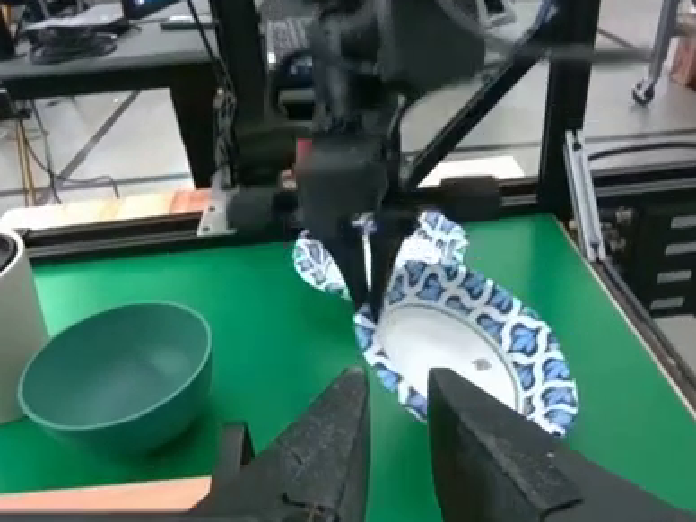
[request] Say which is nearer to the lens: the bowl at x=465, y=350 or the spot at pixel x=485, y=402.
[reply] the spot at pixel x=485, y=402
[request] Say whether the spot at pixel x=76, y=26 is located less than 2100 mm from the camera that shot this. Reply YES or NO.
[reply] YES
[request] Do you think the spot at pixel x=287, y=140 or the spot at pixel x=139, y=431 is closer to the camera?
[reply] the spot at pixel x=139, y=431
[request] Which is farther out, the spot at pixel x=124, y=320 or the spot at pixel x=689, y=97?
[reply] the spot at pixel x=689, y=97
